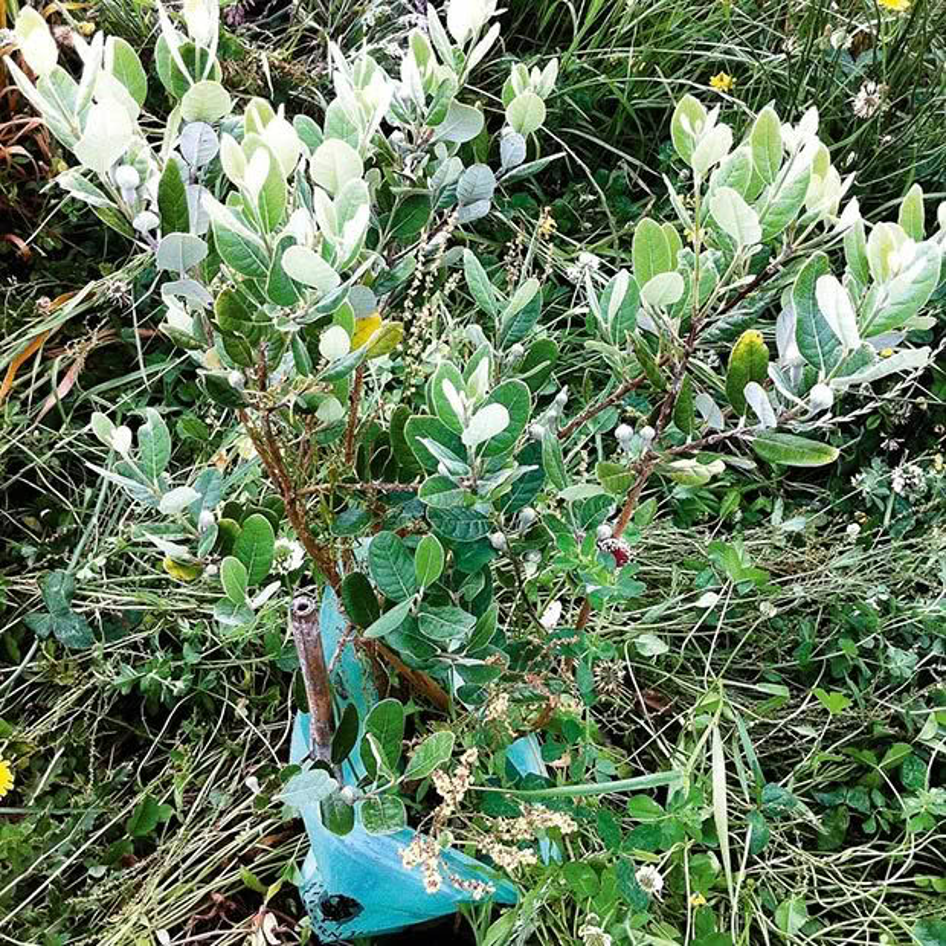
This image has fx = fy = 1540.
The flower cluster @ column 533, row 824 and the surface at column 795, row 637 are 44 cm apart.
The surface at column 823, row 800 appears at a camera distance of 117 cm.
The photo places the flower cluster @ column 533, row 824 at a depth of 90 cm.
Measured from the camera, the surface at column 795, row 637 is 126 cm away.
Of the surface at column 852, row 751 and the surface at column 565, row 548, the one with the larger depth is the surface at column 852, row 751.
From the lens, the green leaf @ column 812, row 318 is about 76 cm away.
